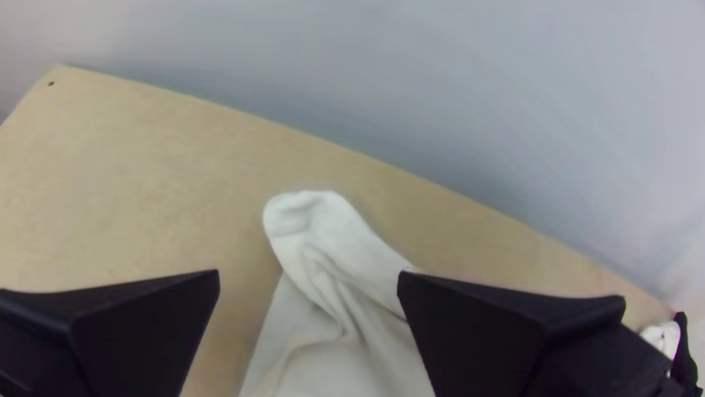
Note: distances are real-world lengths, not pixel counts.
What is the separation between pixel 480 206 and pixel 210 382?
0.703 feet

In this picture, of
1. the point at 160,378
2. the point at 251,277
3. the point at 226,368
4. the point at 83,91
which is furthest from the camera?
the point at 83,91

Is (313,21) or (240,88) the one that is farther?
(240,88)

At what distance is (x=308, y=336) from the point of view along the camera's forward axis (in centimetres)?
14.1

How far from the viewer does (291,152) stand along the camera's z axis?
195mm

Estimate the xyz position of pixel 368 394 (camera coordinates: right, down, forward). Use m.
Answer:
(0.011, 0.099, 0.133)

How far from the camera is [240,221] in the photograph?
0.16m

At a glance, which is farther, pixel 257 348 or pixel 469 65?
pixel 469 65

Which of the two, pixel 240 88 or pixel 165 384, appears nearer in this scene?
pixel 165 384

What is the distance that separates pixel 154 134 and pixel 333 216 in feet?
0.44

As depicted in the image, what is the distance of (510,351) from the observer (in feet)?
0.18

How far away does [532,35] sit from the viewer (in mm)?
152

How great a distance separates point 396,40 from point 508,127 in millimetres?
109

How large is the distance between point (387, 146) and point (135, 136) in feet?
0.62

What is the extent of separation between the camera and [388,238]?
0.603 feet

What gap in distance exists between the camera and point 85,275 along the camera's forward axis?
0.372ft

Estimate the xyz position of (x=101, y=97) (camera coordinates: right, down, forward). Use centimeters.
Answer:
(-19.3, -8.2, 17.1)

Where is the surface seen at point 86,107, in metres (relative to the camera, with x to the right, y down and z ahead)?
(-0.202, -0.074, 0.162)

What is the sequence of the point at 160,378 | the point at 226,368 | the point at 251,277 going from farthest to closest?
the point at 251,277
the point at 226,368
the point at 160,378

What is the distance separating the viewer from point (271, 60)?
0.646 feet

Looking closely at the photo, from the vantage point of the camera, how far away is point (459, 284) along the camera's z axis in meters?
0.08

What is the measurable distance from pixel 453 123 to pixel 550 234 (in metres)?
0.19

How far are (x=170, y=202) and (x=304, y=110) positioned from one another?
123mm
